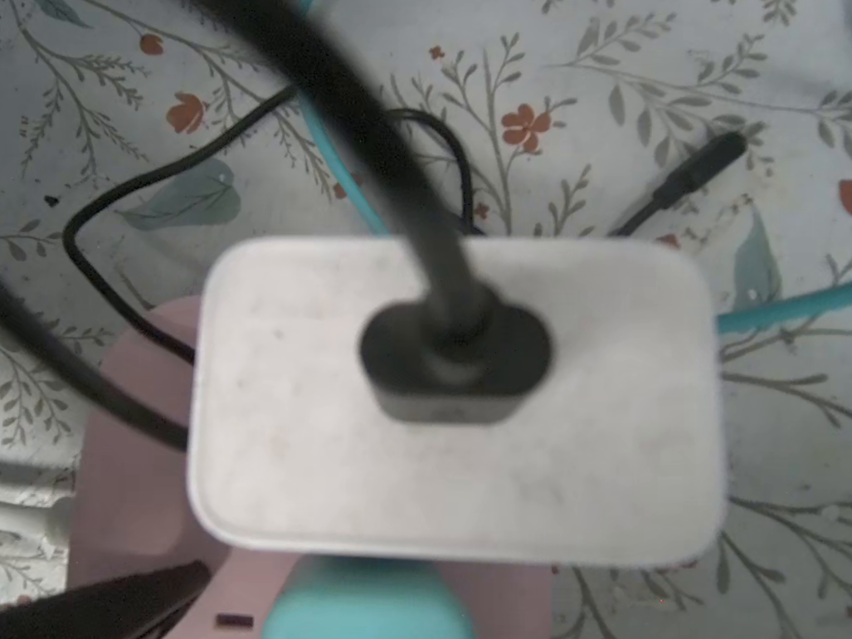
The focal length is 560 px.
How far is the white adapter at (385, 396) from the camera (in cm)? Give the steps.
Actual span ≈ 5.5 cm
Edges: (193, 390), (723, 407)
Apparent span = √((723 - 193)² + (407 - 390)²) = 530 px
Distance = focal length · actual span / apparent span = 560 · 5.5 / 530 = 5.8 cm
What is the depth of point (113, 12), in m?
0.170
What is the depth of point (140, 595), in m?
0.085
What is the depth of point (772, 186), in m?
0.147
